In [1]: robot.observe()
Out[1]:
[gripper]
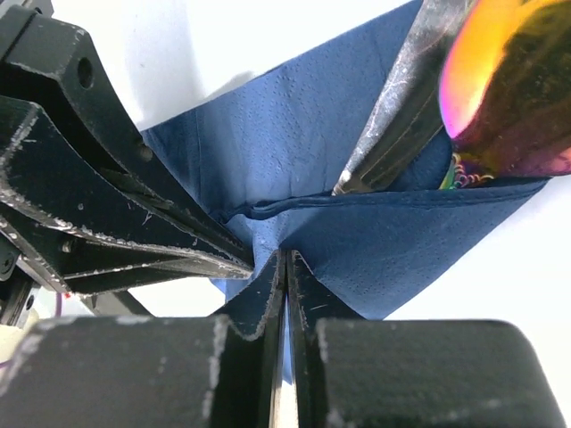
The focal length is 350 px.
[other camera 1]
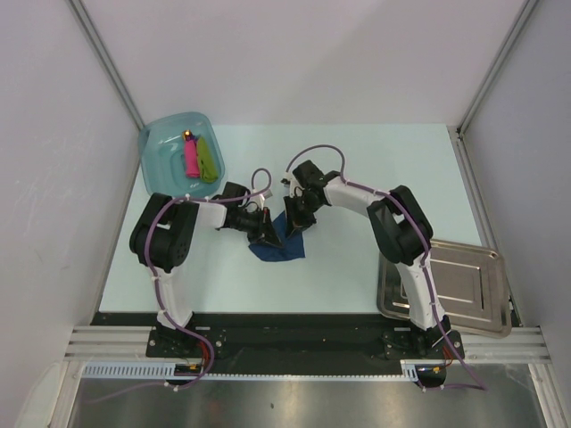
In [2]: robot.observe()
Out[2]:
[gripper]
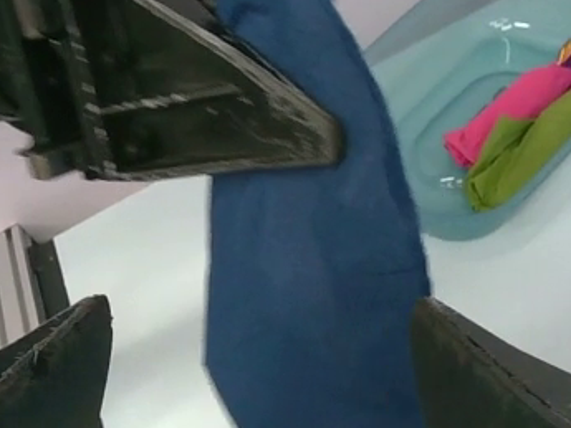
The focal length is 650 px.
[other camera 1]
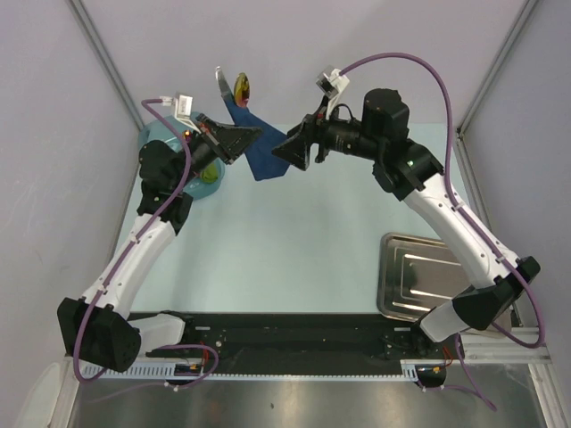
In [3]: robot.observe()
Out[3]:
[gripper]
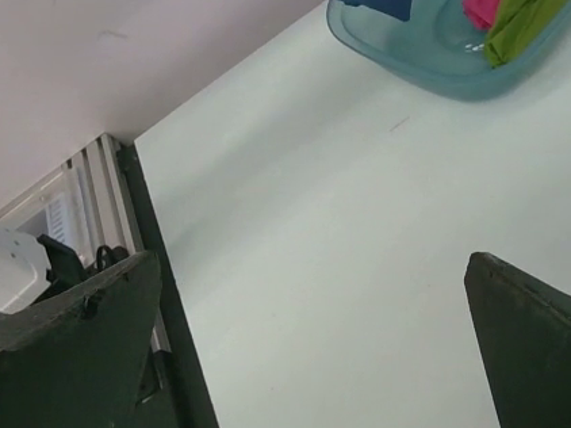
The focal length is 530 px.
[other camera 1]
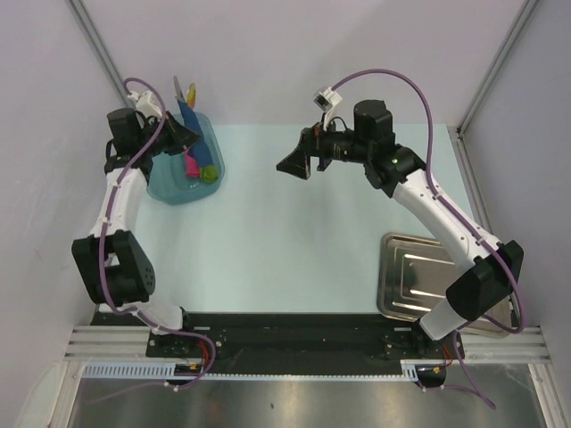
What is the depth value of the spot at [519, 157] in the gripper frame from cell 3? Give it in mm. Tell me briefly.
Roughly 490 millimetres.
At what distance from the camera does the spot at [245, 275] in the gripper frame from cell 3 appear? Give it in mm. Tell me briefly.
Looks like 586 millimetres.
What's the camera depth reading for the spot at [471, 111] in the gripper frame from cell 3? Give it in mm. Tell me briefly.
That's 534 millimetres.
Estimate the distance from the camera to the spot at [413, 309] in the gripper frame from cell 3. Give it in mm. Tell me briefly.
Approximately 480 millimetres.
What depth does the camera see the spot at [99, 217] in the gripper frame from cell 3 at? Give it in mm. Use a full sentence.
The spot at [99, 217] in the gripper frame from cell 3 sits about 734 millimetres away.
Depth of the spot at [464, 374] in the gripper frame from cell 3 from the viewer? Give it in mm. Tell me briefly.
437 millimetres or so.
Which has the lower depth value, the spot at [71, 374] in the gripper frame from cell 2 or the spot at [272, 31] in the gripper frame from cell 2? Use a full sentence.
The spot at [71, 374] in the gripper frame from cell 2 sits closer.
